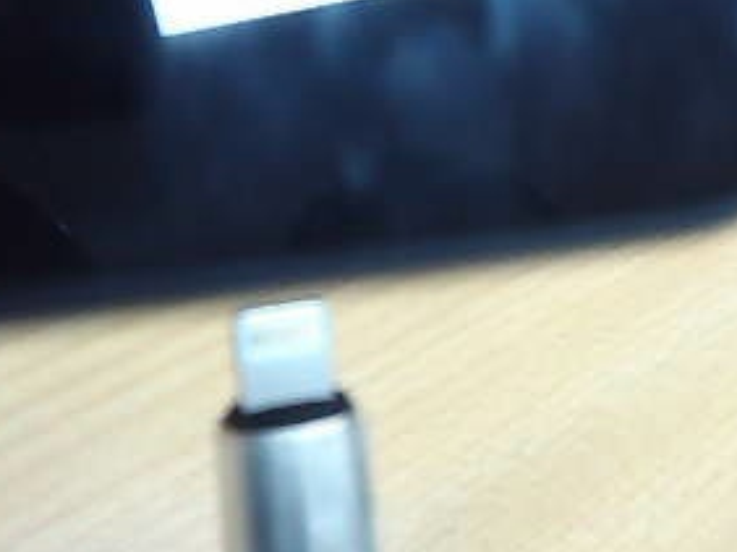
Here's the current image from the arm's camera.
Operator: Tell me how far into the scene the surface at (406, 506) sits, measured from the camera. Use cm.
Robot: 18cm.
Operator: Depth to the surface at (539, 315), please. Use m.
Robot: About 0.21m from the camera.
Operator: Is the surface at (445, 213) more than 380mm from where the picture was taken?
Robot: No
